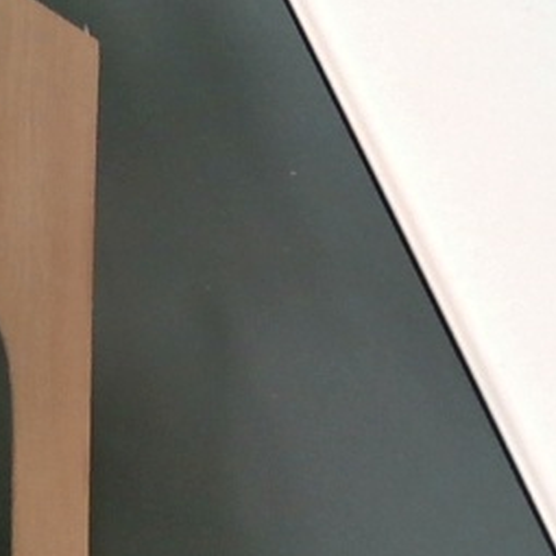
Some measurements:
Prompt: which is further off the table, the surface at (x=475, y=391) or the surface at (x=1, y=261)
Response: surface at (x=1, y=261)

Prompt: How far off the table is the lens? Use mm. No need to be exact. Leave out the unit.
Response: 372

